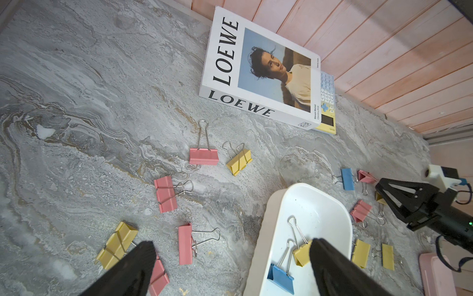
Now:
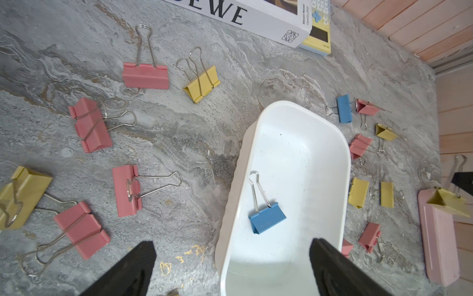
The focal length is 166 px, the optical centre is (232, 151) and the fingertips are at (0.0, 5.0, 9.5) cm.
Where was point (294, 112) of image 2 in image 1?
[308, 190]
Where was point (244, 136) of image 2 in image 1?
[268, 202]
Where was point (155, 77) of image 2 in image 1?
[210, 160]
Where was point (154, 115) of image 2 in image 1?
[205, 184]
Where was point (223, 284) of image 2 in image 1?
out of view
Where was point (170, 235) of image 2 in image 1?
[209, 280]
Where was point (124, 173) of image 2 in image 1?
[187, 231]
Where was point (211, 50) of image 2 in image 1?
[246, 134]
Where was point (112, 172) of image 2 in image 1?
[178, 229]
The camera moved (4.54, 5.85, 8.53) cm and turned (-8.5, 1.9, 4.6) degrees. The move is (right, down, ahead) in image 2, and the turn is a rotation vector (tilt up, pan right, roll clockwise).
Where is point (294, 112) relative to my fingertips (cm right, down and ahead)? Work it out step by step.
Match in image 1: (308, 190)
Lens distortion: small, but non-square pixels can throw off triangulation
Estimated depth ~ 22.1 cm
Right of the camera ~ 8.2 cm
Down from the camera ~ -4.9 cm
Offset = (right, down, depth) - fingertips = (8.2, -4.9, 22.1) - (0.0, 5.0, 9.5) = (8.2, -9.9, 12.6) cm
Between the fingers? no
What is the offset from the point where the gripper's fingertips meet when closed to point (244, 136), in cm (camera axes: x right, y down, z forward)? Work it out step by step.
Match in image 1: (268, 202)
Lens distortion: small, but non-square pixels can throw off triangulation
Estimated depth ~ 24.0 cm
Right of the camera ~ 1.8 cm
Down from the camera ~ -2.0 cm
Offset = (right, down, depth) - fingertips = (1.8, -2.0, 24.0) - (0.0, 5.0, 9.5) = (1.8, -7.0, 14.5) cm
Between the fingers? no
